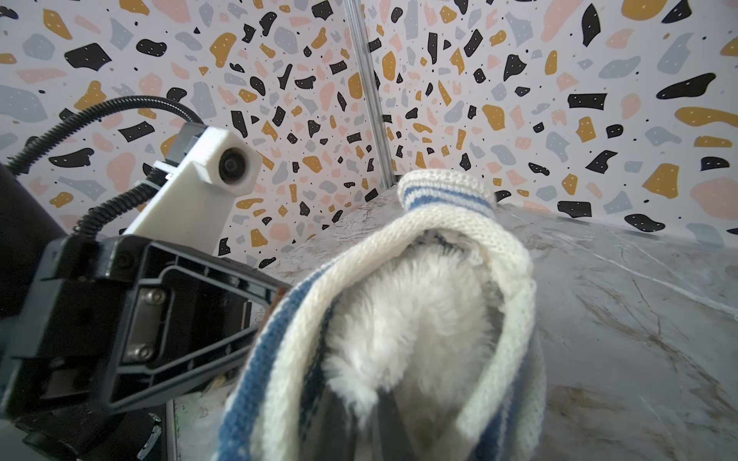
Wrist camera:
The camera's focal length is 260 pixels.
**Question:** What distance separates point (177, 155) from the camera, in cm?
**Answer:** Around 15.5 centimeters.

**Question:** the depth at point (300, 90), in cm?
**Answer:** Its depth is about 69.4 centimeters.

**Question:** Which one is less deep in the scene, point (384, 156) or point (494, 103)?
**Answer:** Point (494, 103) is closest.

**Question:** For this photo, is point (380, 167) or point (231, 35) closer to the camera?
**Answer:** Point (231, 35), it seems.

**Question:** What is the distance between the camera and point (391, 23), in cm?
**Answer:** That's 66.2 centimeters.

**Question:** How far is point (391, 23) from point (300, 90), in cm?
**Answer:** Somewhere around 28.2 centimeters.

